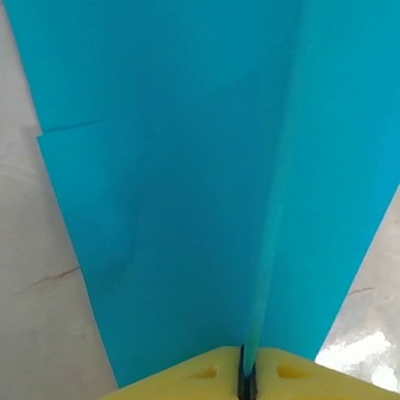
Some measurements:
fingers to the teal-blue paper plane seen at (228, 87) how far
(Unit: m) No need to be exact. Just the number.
0.06
